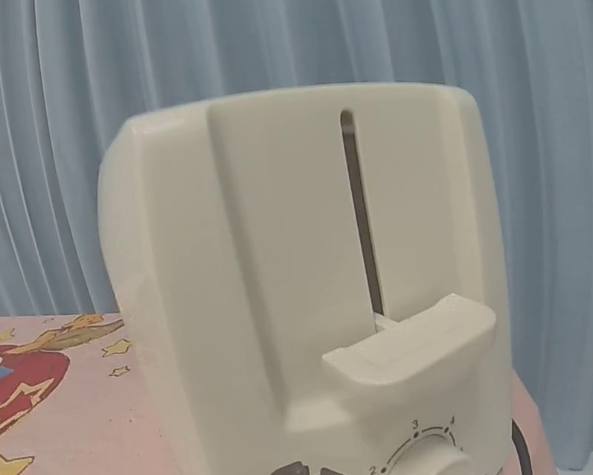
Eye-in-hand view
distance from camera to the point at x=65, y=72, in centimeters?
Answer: The point at x=65, y=72 sits about 104.5 centimeters away.
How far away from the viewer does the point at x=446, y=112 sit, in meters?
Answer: About 0.111 meters from the camera.
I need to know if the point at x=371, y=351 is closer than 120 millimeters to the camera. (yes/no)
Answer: yes
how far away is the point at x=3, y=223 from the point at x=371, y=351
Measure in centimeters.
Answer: Approximately 178.5 centimeters.
